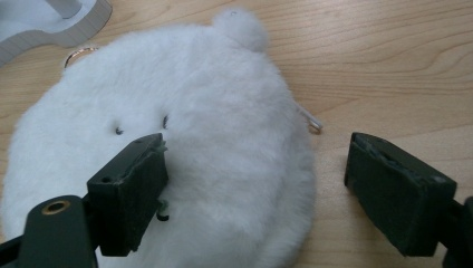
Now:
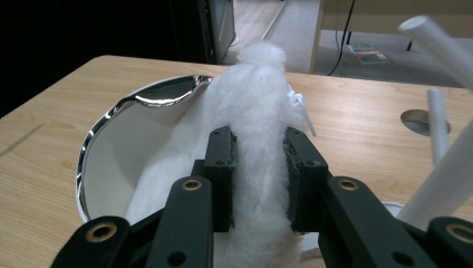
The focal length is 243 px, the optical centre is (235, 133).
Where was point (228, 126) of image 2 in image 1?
moved
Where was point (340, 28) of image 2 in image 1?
out of view
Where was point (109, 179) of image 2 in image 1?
out of view
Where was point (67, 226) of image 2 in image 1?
out of view
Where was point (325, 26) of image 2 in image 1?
out of view
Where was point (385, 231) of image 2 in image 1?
on the gripper
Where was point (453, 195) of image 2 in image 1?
out of view
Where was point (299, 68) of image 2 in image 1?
out of view
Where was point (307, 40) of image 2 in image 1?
out of view
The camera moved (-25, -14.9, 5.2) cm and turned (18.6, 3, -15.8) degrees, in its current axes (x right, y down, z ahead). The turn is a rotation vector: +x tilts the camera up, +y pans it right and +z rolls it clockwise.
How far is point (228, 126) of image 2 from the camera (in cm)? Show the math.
Same point in image 1: it moved, so can't triangulate
Depth by eye ≈ 10.0 cm
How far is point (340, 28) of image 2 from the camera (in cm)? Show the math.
Same point in image 1: out of view, so can't triangulate
Depth by eye ≈ 122.1 cm
